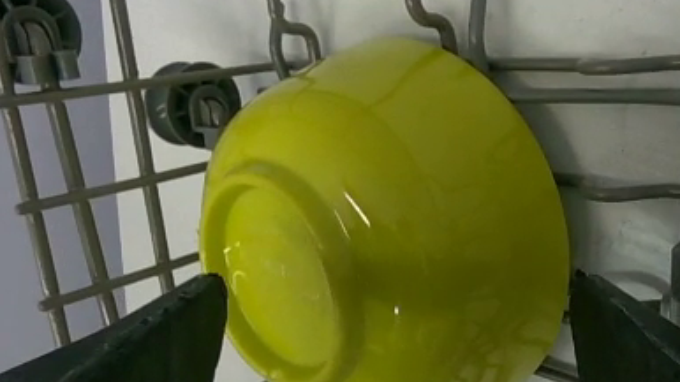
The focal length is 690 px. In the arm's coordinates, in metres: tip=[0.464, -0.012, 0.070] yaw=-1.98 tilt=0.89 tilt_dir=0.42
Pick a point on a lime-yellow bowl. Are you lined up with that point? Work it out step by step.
Lime-yellow bowl: pixel (386, 236)
Going straight down, the gripper lands at: (394, 323)
Offset right in the image ≈ -0.003 m
Offset up in the image ≈ 0.019 m
Image right, in the arm's axes = (cos(yaw), sin(yaw)) = (cos(-1.98), sin(-1.98)) = (-0.398, -0.917)
Image up, in the arm's axes = (-sin(yaw), cos(yaw)) = (0.917, -0.398)
Move = offset right × image right + offset up × image up = -0.003 × (-0.398, -0.917) + 0.019 × (0.917, -0.398) = (0.019, -0.005) m
Goal = tip + move = (0.464, -0.012) + (0.019, -0.005) = (0.483, -0.017) m
Distance to move = √(0.019² + (-0.005)²) = 0.01965 m
Lined up (within 0.02 m)? 0.01965 < 0.02, so yes
